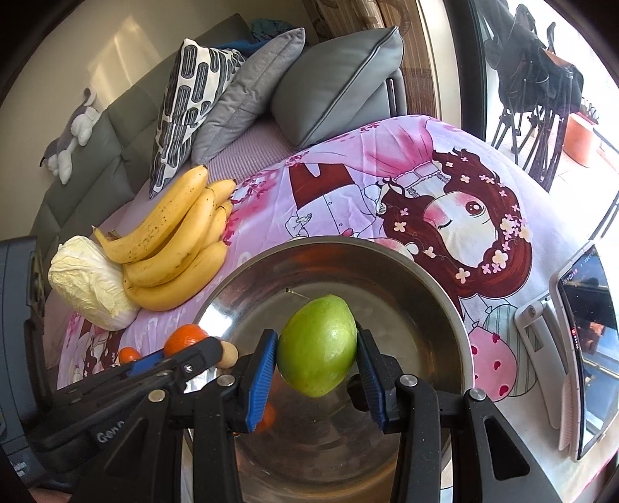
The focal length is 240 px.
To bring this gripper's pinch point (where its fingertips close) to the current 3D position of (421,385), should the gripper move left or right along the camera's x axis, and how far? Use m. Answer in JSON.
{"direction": "right", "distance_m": 0.036}

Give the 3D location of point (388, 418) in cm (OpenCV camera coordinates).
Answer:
(2.3, 4.6, 6.2)

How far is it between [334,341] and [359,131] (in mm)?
381

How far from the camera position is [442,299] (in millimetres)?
144

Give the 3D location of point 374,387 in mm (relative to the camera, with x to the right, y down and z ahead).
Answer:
(22, 41, 77)

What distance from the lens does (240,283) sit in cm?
21.9

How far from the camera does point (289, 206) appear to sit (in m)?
0.300

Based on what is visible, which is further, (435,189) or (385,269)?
(435,189)

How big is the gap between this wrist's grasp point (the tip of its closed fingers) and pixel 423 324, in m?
0.085

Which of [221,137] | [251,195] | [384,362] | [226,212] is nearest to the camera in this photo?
[384,362]

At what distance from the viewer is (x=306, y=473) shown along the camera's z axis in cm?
13.6

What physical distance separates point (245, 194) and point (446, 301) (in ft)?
1.093

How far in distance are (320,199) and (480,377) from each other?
0.256 m

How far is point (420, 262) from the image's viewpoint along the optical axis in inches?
7.58

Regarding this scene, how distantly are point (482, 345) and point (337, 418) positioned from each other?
123 millimetres

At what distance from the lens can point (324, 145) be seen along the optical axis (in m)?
0.361

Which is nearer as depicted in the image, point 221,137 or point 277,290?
point 277,290

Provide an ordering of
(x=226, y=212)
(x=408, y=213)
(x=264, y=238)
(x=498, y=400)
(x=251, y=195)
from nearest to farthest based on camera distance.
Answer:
(x=498, y=400) → (x=408, y=213) → (x=264, y=238) → (x=226, y=212) → (x=251, y=195)

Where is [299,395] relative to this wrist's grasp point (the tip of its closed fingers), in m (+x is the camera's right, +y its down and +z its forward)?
(-0.013, 0.062, 0.045)

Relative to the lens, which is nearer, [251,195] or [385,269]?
[385,269]

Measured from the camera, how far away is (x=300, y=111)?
364mm

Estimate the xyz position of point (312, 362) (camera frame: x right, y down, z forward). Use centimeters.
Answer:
(0.0, 4.0, 10.1)

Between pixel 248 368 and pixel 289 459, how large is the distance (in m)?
0.127

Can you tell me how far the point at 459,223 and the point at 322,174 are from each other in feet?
0.652

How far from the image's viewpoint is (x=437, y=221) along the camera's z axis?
0.674ft

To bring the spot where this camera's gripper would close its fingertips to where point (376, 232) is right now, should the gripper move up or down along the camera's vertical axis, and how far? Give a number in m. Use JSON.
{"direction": "up", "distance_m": 0.076}

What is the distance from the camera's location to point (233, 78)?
38.6 centimetres
